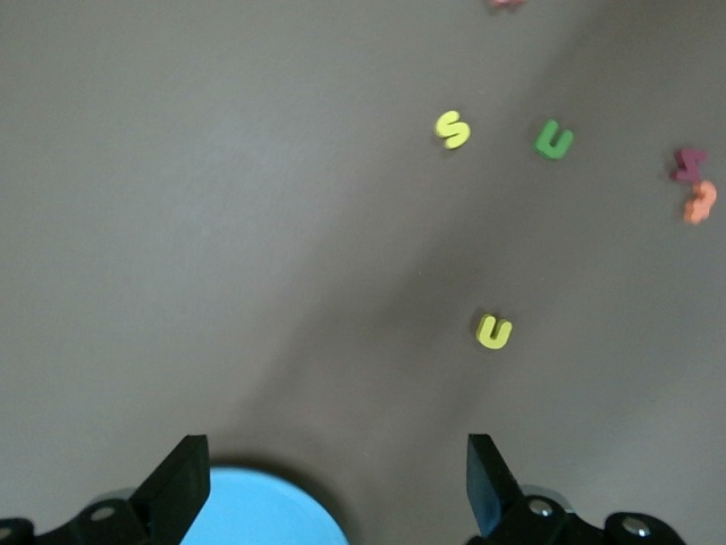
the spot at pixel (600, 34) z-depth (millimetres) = 322
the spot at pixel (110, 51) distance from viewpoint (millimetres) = 286
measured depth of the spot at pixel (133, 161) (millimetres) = 297
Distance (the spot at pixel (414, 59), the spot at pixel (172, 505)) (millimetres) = 300
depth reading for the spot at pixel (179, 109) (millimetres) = 296
